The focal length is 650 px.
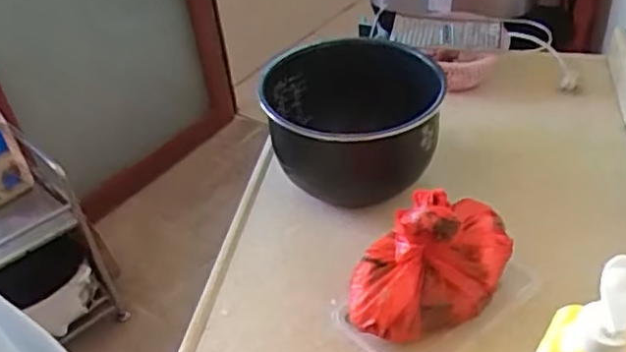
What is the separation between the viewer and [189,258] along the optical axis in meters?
1.87

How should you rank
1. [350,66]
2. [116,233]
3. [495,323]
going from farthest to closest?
[116,233]
[350,66]
[495,323]

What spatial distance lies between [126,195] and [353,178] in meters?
1.59

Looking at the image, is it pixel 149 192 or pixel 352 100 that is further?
pixel 149 192

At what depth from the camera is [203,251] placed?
1.87m

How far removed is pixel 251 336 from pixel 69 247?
3.380ft

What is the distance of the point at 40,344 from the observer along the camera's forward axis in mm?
361

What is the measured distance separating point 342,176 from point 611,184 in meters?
0.36

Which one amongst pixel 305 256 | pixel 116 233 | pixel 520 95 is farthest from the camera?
pixel 116 233

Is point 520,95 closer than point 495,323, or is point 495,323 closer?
point 495,323

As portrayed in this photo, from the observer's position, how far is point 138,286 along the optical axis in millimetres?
1887

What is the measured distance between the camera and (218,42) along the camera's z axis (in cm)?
241.8

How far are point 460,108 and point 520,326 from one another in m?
0.42

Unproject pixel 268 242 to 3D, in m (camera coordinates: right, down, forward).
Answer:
(-0.052, 0.079, 0.779)

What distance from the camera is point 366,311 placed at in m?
0.65

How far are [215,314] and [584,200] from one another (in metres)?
0.48

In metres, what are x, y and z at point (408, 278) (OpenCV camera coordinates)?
(0.097, 0.105, 0.658)

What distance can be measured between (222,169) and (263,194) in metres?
1.28

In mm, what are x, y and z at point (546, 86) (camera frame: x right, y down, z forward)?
(368, -142, 1005)

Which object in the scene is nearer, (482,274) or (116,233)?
(482,274)

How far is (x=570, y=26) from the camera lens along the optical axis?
1244mm

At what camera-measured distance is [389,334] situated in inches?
25.66

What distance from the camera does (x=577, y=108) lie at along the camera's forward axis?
977mm
